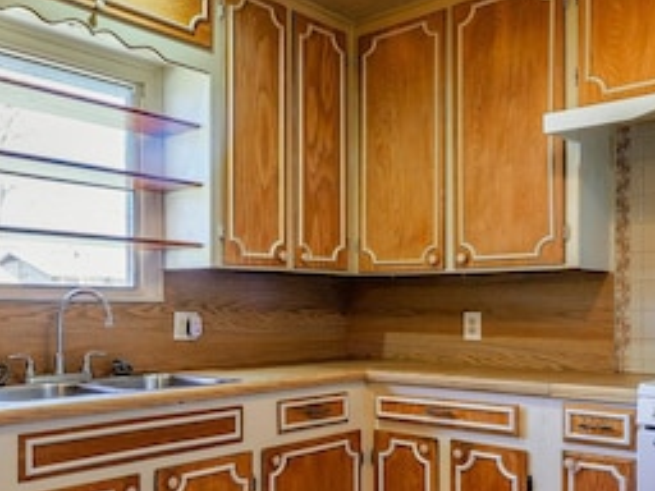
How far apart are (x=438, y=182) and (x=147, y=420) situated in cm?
154

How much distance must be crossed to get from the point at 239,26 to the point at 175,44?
323 mm

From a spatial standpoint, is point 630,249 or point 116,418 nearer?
point 116,418

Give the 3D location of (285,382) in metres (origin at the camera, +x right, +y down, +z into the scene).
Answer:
(-0.14, 0.44, 2.41)

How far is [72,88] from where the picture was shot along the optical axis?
8.62 feet

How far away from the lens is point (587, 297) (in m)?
2.87

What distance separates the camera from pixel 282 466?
2.42 meters

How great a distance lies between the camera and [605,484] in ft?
7.23

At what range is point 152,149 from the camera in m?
2.86

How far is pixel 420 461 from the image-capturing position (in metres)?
2.62

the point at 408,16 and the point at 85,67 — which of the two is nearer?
the point at 85,67

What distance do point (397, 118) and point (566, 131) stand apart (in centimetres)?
81

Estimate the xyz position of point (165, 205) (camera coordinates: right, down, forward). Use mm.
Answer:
(-609, -140, 2847)

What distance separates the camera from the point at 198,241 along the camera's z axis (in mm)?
2689

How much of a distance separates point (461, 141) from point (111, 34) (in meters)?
1.33

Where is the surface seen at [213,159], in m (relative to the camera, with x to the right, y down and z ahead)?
(-0.40, -0.29, 2.69)

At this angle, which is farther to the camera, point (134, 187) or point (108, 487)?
point (134, 187)

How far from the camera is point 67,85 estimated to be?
2634mm

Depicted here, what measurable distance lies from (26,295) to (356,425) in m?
1.22

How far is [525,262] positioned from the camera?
2755 millimetres

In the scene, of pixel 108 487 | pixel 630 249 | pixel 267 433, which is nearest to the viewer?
pixel 108 487

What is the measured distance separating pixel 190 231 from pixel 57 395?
76 cm

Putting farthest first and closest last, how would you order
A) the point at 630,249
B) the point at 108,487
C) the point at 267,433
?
the point at 630,249
the point at 267,433
the point at 108,487
